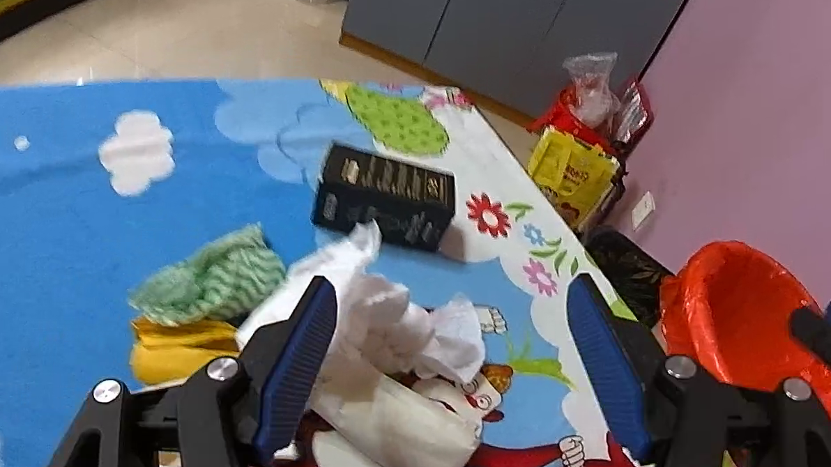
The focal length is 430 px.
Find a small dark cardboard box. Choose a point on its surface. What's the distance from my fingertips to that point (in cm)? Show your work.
Where the fingertips would meet: pixel (451, 288), depth ≈ 13.1 cm
Small dark cardboard box: pixel (410, 200), depth ≈ 25.2 cm
Forward = object depth - fingertip depth = 25.2 - 13.1 = 12.1 cm
Right of the fingertips ≈ -2.4 cm
Down from the fingertips ≈ -2.1 cm
Straight-line distance = √(forward² + right² + down²) = √(12.1² + (-2.4)² + (-2.1)²) = 12.5 cm
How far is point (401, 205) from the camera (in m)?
0.252
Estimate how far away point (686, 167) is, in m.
0.969
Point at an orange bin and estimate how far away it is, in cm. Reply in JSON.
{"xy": [727, 307], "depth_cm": 41.2}
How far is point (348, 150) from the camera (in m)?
0.265
